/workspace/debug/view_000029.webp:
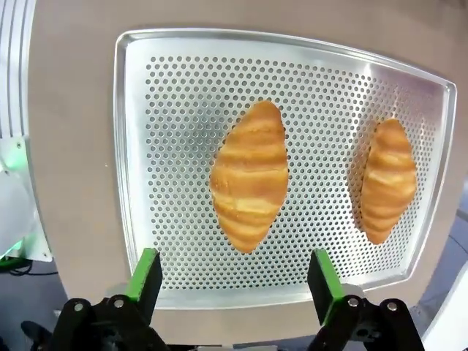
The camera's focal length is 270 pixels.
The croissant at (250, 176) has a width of 7 cm.
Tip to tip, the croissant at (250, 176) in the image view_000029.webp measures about 12 cm.
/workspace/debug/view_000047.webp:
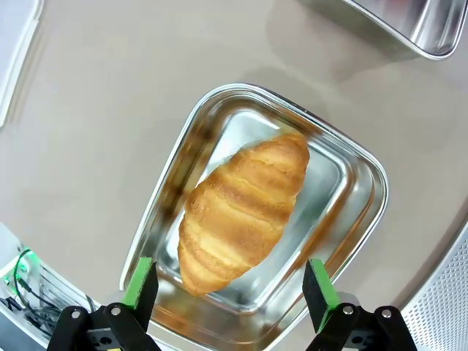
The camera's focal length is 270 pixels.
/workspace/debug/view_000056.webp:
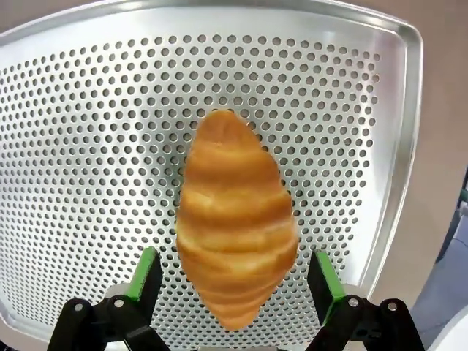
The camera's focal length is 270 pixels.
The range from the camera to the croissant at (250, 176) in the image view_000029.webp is 22 cm.
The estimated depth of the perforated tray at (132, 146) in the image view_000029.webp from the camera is 24 cm.
